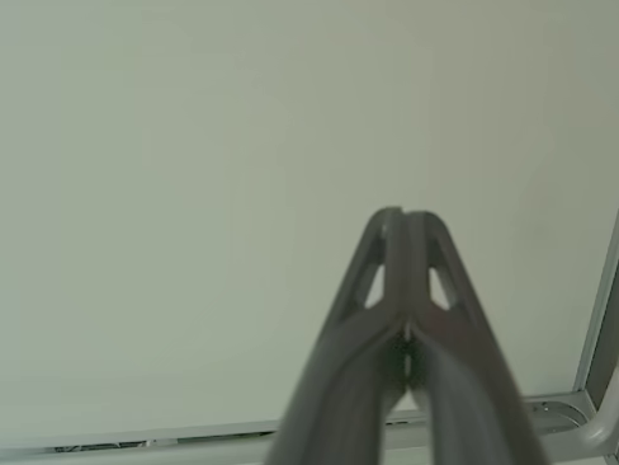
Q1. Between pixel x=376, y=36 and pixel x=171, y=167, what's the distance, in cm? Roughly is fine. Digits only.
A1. 29

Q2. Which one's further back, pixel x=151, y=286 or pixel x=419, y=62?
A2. pixel x=151, y=286

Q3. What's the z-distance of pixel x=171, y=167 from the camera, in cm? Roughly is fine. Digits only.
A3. 78

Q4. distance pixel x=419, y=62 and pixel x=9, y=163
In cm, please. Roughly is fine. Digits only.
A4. 49

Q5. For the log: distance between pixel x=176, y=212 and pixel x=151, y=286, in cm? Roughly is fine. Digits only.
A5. 12

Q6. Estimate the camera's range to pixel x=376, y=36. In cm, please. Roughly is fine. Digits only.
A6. 70

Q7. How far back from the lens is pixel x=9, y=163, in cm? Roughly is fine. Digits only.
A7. 76

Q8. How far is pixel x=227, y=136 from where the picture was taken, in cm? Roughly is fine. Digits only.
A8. 76

